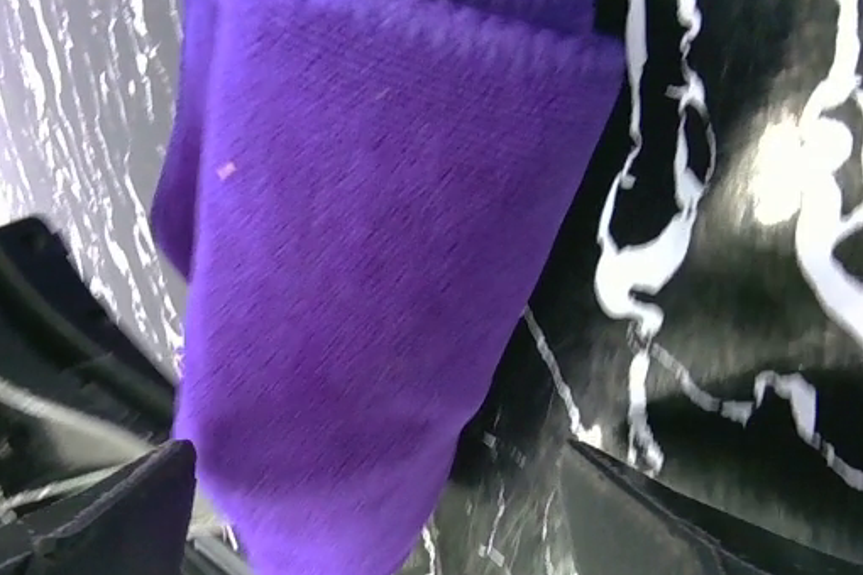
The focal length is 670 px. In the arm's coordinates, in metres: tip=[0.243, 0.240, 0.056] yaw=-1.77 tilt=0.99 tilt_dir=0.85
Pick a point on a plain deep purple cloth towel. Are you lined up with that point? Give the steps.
Plain deep purple cloth towel: pixel (393, 117)
Going straight down, the gripper lands at: (374, 457)
Offset right in the picture ≈ 0.011 m
Offset up in the picture ≈ 0.073 m
Picture right, in the arm's axes = (cos(yaw), sin(yaw)) = (cos(-1.77), sin(-1.77)) = (-0.198, -0.980)
Picture up, in the arm's axes = (-sin(yaw), cos(yaw)) = (0.980, -0.198)
Move = offset right * picture right + offset up * picture up = 0.011 * (-0.198, -0.980) + 0.073 * (0.980, -0.198) = (0.069, -0.025) m
Target = tip + move = (0.243, 0.240) + (0.069, -0.025) = (0.312, 0.215) m
Distance to move = sqrt(0.069^2 + (-0.025)^2) = 0.073 m
Lined up (within 0.02 m)? 0.073 >= 0.02, so no
